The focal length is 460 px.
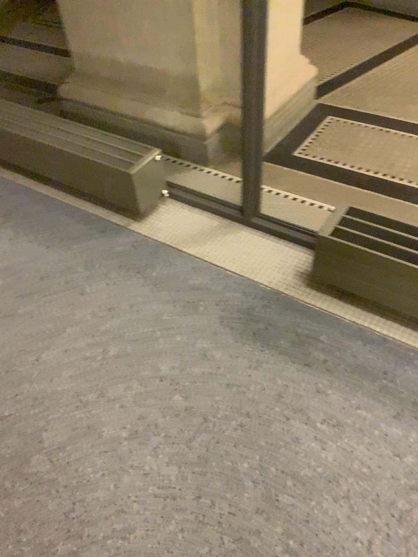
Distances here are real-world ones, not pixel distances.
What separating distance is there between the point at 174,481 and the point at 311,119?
2146 millimetres

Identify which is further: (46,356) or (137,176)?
(137,176)

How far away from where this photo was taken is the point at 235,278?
1.80 metres

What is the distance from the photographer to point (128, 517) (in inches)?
48.0

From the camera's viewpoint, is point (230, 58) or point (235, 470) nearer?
point (235, 470)

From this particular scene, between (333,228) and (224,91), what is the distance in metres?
0.96

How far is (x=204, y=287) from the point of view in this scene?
1.78 m

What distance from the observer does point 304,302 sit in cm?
169

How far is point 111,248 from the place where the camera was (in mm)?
1971

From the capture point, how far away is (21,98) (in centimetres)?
308

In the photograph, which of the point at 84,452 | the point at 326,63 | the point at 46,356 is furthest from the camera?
the point at 326,63

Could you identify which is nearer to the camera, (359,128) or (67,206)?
(67,206)

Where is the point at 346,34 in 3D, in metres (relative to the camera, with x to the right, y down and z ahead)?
(1.06, -1.82, 3.52)

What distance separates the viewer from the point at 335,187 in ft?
7.21

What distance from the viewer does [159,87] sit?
232cm

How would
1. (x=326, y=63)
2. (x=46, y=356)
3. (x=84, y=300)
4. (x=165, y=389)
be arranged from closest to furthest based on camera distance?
(x=165, y=389) < (x=46, y=356) < (x=84, y=300) < (x=326, y=63)

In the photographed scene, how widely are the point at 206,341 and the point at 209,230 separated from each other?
0.59 meters

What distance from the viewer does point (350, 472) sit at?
4.15ft

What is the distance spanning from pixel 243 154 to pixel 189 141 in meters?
0.68

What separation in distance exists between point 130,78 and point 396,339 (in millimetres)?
1813

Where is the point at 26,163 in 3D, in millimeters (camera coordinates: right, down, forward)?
(-887, -534, 2246)

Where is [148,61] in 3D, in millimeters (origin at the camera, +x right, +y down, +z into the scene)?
(-292, -1032, 2244)

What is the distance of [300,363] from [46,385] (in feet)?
2.76
